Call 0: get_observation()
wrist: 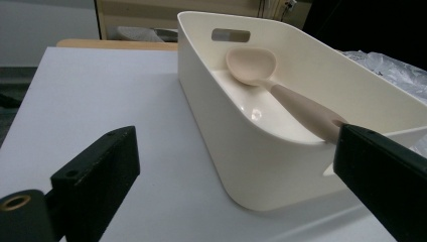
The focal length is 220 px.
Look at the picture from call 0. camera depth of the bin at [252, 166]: 15.7 cm
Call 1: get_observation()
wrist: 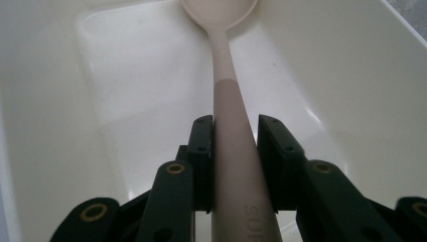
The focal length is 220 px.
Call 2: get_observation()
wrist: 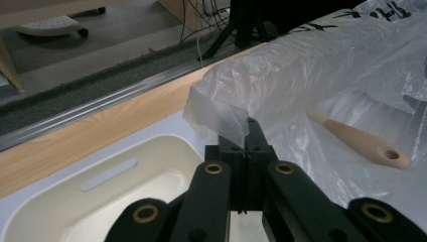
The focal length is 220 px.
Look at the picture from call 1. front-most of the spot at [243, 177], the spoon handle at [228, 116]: The spot at [243, 177]
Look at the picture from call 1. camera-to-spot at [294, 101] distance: 20.6 cm
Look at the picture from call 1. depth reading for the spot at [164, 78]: 19.9 cm
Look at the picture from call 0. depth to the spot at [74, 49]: 36.0 cm
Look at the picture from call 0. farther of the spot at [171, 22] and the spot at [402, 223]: The spot at [171, 22]
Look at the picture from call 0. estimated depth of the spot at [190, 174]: 21.2 cm
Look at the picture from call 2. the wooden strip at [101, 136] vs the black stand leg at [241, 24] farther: The black stand leg
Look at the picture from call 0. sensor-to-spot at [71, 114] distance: 24.7 cm
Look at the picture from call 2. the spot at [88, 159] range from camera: 35.0 cm
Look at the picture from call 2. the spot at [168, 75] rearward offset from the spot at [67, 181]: 111.2 cm
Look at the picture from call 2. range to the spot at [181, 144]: 28.4 cm
